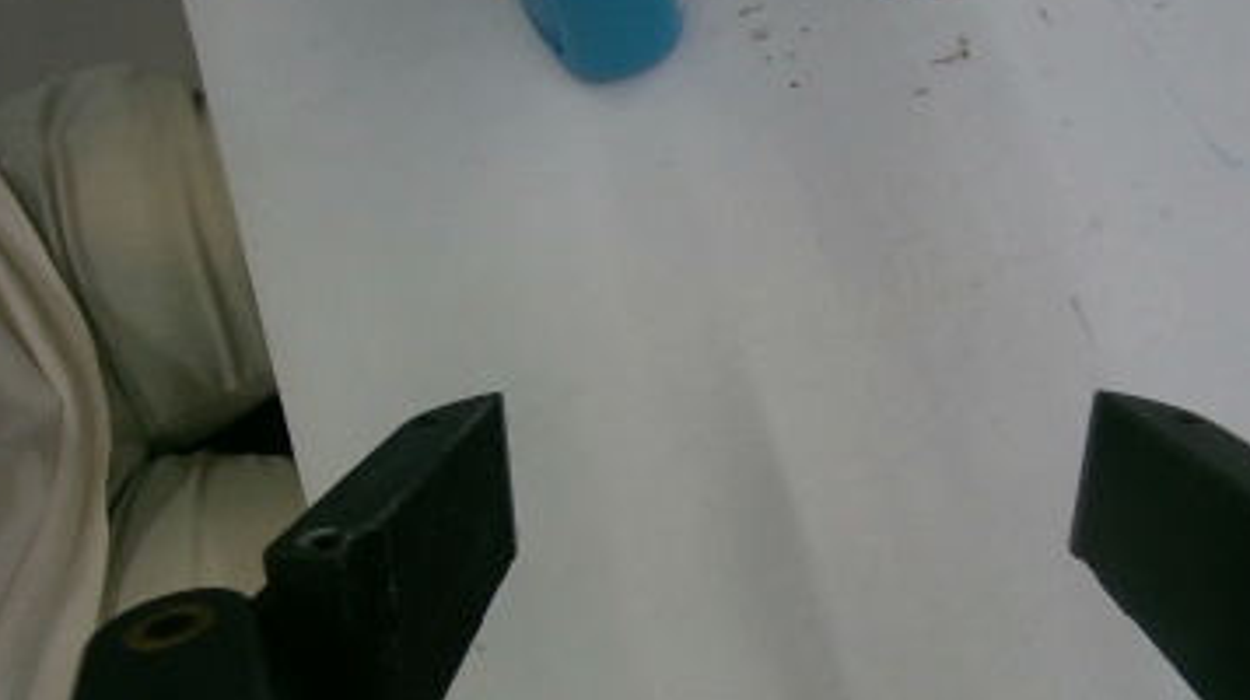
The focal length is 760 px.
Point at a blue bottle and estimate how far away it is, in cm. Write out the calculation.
Position in the image: (607, 19)
Opposite edges: (537, 28), (681, 28)
Span in pixels = 681 − 537 = 144 px
Physical span ≈ 4.5 cm
Depth = focal length × physical span ÷ span in pixels = 760 × 4.5 ÷ 144 = 23.8 cm
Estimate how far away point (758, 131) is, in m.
0.246
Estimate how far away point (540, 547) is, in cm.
21.9
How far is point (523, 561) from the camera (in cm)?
21.8
